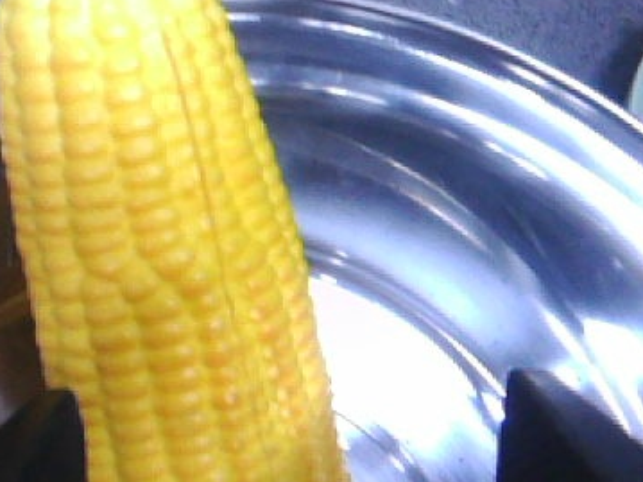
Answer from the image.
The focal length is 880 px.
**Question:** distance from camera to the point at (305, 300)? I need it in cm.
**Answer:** 14.5 cm

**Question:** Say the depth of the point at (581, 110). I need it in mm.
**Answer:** 193 mm

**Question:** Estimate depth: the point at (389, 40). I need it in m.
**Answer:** 0.187 m

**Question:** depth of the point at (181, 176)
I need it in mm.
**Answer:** 126 mm

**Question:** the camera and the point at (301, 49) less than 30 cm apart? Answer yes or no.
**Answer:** yes

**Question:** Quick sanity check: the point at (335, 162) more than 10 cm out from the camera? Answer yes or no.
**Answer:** yes

